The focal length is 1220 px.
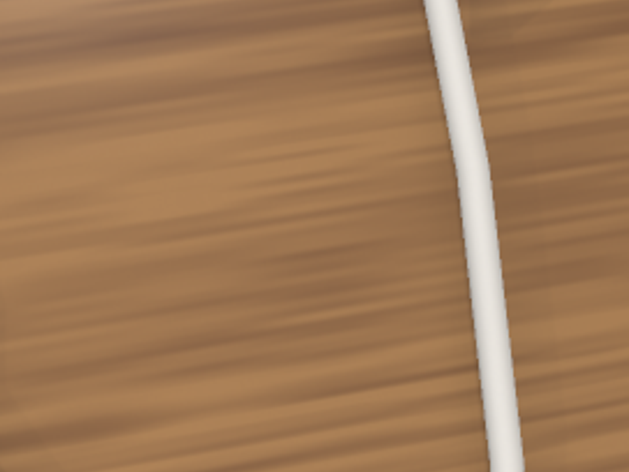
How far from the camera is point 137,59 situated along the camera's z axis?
211mm

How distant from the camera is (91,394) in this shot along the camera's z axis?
203mm

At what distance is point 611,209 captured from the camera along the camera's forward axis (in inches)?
8.90

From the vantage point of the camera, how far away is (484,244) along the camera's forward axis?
0.703 ft

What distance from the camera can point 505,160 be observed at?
22.3cm
